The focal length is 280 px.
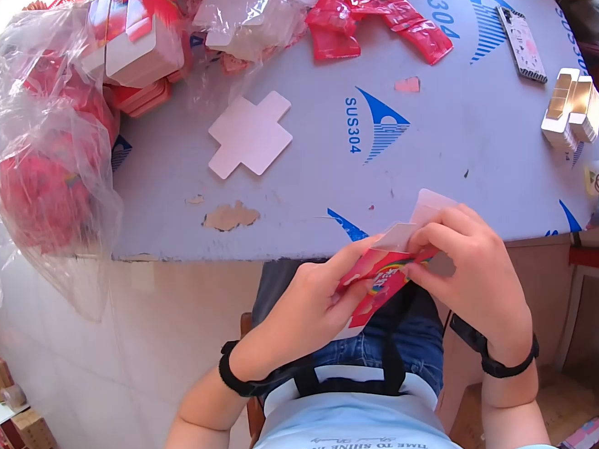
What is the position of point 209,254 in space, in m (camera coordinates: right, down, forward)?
(-0.114, 0.038, 0.341)

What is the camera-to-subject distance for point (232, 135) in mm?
332

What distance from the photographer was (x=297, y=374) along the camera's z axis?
34.8 cm

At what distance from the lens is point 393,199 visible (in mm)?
328

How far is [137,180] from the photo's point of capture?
348 millimetres

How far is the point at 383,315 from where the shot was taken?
1.244ft

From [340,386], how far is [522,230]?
1.128 feet

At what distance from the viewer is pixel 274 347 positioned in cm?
22.7

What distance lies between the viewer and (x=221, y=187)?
1.107ft

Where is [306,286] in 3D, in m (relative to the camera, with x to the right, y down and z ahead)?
(0.005, 0.048, 0.214)

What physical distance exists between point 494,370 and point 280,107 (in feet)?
1.270

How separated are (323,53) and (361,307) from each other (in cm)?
32.1

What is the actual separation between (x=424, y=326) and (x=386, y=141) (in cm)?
31.2

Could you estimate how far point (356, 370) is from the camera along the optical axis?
0.337 meters

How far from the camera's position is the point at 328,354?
378mm

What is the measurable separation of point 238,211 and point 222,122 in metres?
0.116

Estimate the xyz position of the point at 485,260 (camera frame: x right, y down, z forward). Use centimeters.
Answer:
(13.1, 2.7, 16.6)

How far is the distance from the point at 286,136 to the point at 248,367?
25.9 centimetres
